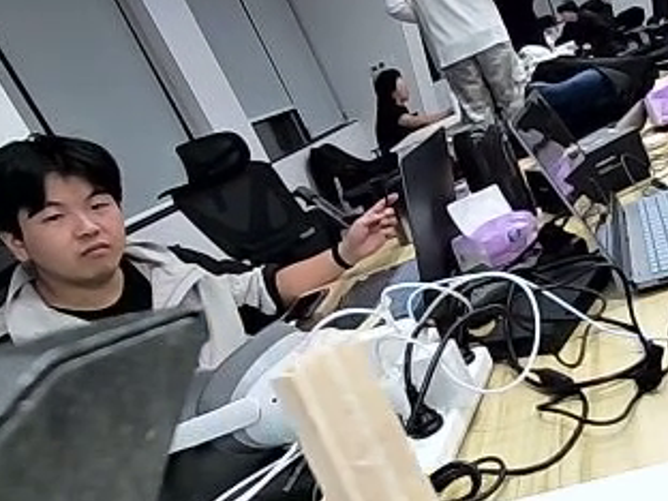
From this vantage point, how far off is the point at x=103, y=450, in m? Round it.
~0.08 meters.
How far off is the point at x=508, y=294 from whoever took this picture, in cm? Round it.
~77 centimeters.
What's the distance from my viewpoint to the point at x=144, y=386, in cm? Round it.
~9 centimeters.
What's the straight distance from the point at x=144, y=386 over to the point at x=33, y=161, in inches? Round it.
~46 inches.
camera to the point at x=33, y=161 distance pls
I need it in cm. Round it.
~116 centimeters.
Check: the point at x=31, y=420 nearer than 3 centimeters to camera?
No.
